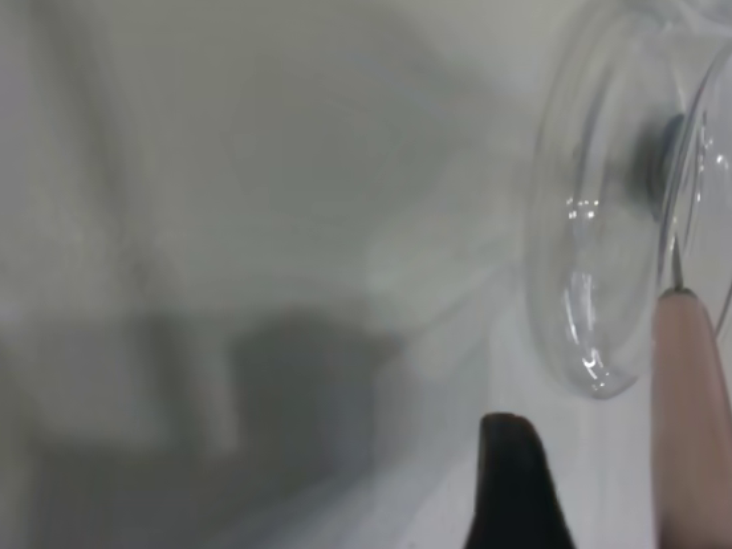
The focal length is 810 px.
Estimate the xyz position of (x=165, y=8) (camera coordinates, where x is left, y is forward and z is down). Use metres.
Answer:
(0.023, 0.096, -0.031)

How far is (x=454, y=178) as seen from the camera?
5.90 inches

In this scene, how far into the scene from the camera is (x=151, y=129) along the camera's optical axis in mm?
97

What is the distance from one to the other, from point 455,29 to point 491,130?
23 millimetres

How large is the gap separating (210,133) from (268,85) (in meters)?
0.01

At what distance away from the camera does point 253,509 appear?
0.406 ft

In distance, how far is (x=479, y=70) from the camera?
0.495 feet

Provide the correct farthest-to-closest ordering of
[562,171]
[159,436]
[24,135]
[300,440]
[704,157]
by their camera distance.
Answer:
[704,157] → [562,171] → [300,440] → [159,436] → [24,135]

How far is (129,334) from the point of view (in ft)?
0.33

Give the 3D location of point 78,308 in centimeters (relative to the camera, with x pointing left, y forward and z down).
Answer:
(3.3, 9.4, 0.4)

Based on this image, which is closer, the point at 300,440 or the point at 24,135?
the point at 24,135

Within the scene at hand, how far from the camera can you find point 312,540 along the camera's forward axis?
13.6cm

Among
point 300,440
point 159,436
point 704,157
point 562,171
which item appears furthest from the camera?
point 704,157

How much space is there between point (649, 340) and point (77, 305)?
0.657 feet

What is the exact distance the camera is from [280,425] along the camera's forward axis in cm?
12.5

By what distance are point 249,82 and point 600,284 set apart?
0.440 feet

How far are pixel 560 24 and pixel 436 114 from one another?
0.05 m

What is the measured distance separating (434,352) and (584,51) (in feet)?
0.26

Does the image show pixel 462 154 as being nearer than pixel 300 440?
No

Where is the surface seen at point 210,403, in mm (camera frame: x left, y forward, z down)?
(22, 113, 18)

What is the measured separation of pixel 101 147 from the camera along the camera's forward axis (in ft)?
0.30

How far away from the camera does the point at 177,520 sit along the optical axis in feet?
0.37

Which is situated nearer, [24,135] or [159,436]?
[24,135]
